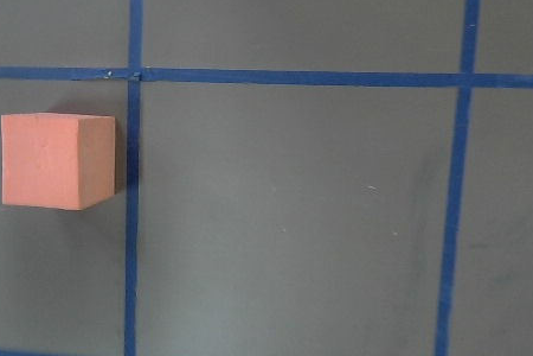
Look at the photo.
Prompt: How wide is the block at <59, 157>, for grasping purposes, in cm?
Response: I'd estimate 8 centimeters.

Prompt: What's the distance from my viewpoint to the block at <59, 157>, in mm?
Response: 367 millimeters.

